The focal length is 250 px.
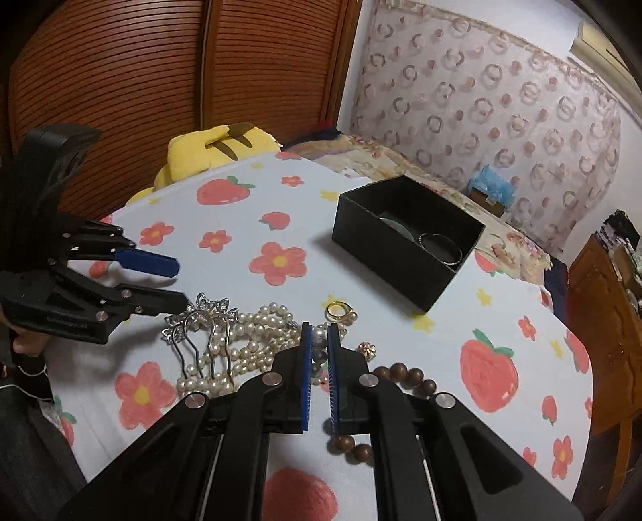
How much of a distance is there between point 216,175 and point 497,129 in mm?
1990

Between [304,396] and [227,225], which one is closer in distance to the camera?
[304,396]

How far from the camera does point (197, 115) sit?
26.96 inches

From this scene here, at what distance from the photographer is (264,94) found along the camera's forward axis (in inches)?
32.05

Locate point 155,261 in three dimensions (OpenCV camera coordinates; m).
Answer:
(-0.137, -0.008, 0.174)

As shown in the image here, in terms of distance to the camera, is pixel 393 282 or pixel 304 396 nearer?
pixel 304 396

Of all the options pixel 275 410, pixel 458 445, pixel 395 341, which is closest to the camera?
pixel 458 445

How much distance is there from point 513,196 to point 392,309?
6.589ft

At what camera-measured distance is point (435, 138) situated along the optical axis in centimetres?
164.4

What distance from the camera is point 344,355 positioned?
0.095 m

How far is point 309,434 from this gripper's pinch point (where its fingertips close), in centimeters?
7.0

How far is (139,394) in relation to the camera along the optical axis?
0.126 m

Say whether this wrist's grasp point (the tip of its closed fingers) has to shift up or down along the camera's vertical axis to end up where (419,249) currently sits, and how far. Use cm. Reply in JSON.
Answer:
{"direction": "up", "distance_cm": 5.3}

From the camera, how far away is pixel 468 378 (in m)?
0.170

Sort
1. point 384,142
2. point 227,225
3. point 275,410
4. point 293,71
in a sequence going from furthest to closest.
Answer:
1. point 384,142
2. point 293,71
3. point 227,225
4. point 275,410

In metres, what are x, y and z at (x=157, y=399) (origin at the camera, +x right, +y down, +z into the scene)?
(-0.114, 0.091, 0.128)

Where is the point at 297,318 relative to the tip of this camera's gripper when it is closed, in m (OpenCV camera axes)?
(-0.019, 0.002, 0.066)

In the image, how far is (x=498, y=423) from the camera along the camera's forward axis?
0.139 metres

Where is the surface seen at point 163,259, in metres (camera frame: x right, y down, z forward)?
(-0.131, -0.010, 0.178)

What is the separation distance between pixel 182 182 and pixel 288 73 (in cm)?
88.4

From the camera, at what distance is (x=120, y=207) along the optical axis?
0.641 meters

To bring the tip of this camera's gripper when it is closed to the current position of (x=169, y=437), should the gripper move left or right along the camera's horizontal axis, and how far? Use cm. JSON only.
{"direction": "left", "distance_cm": 4.5}

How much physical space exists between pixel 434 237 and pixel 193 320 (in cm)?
28.6

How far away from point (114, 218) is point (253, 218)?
8.29 inches

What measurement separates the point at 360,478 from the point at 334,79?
1.474 metres

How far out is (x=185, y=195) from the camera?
299 millimetres

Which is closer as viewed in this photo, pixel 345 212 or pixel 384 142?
pixel 345 212
